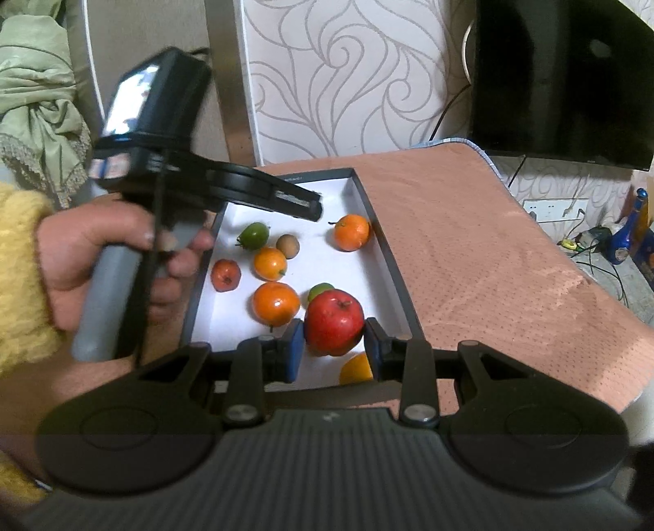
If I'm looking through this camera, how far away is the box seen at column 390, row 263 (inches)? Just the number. 10
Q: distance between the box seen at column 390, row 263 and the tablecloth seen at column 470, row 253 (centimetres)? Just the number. 12
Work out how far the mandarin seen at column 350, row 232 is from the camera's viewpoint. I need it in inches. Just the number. 12
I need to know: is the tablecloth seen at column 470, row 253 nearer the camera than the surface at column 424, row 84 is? yes
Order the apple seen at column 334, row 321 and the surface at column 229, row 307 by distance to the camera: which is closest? apple seen at column 334, row 321
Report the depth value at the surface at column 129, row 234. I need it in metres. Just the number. 0.13
